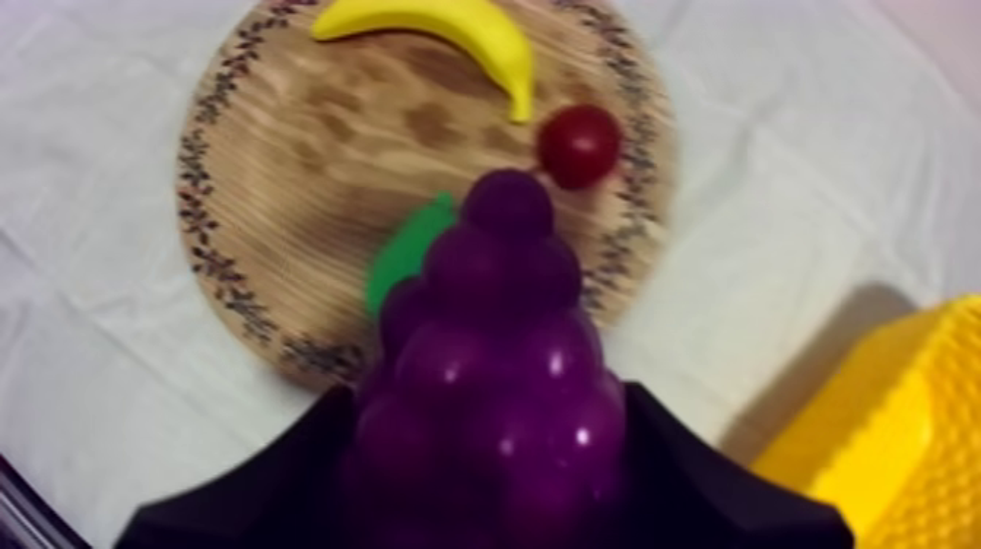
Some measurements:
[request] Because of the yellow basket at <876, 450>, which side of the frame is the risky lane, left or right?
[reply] right
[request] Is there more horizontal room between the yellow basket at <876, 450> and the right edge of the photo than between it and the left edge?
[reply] no
